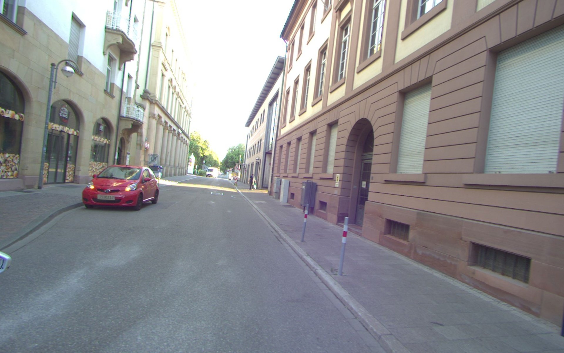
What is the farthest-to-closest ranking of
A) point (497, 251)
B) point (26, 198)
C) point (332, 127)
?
point (332, 127) → point (26, 198) → point (497, 251)

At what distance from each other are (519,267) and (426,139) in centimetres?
335

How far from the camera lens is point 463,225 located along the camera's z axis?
5.31 m

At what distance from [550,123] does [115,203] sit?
1039cm

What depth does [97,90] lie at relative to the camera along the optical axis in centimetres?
1537

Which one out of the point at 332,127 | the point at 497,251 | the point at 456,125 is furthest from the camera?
the point at 332,127

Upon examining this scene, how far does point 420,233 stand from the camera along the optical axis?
637 centimetres

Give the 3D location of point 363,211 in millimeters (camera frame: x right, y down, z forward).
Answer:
(2893, 946, 10415)

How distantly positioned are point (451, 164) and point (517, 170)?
1159 mm

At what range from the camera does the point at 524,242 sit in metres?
4.24

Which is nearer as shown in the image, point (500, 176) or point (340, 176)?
point (500, 176)

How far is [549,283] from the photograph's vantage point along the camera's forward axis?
3.89 meters

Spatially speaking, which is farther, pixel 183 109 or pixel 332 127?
pixel 183 109

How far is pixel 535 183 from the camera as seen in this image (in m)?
4.16

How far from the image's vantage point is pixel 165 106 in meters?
33.2

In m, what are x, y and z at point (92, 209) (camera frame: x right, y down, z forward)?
(-5.99, 0.76, 9.12)

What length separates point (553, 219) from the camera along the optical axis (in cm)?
394

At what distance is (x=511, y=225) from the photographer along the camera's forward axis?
4.50m

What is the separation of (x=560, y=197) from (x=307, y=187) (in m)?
9.90

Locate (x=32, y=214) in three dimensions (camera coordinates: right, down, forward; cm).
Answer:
(-580, 66, 671)

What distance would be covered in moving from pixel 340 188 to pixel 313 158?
4625 millimetres

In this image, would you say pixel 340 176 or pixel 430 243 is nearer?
pixel 430 243

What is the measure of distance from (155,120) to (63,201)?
69.1 ft
